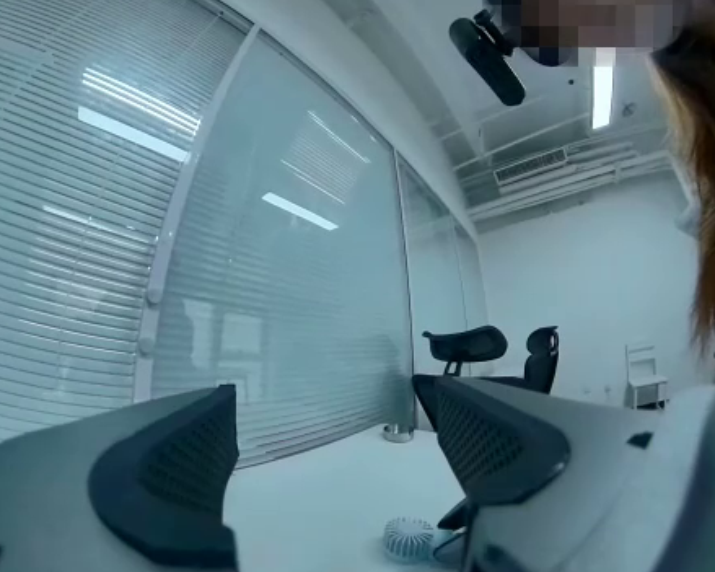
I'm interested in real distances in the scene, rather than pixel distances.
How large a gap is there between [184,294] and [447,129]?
313.6 centimetres

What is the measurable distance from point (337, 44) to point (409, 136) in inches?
35.84

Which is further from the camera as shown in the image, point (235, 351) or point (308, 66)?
point (308, 66)

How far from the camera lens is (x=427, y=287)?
4.864ft

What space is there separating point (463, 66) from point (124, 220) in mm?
2687

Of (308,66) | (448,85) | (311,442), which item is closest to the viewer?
(311,442)

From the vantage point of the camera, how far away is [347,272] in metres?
0.918

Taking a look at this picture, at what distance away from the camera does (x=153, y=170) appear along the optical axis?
1.369 ft

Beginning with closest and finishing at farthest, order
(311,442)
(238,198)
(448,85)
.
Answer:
(238,198) → (311,442) → (448,85)

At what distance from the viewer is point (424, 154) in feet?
6.662

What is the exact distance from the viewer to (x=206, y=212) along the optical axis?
20.31 inches

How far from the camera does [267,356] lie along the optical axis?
0.610 meters

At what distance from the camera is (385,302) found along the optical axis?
1084 millimetres

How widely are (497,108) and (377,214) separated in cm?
226.9

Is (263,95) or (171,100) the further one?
(263,95)

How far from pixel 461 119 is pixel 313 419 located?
296.4cm

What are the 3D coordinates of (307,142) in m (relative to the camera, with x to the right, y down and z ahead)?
(-0.192, -0.560, 0.847)

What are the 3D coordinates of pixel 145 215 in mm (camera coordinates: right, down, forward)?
(-454, -142, 404)

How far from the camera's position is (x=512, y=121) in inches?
86.37

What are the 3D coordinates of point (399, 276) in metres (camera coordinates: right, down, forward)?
(0.214, -0.048, 1.237)

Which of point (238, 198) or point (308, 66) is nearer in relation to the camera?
point (238, 198)

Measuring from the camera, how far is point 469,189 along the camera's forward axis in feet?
10.454

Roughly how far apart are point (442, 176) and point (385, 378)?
216.6cm
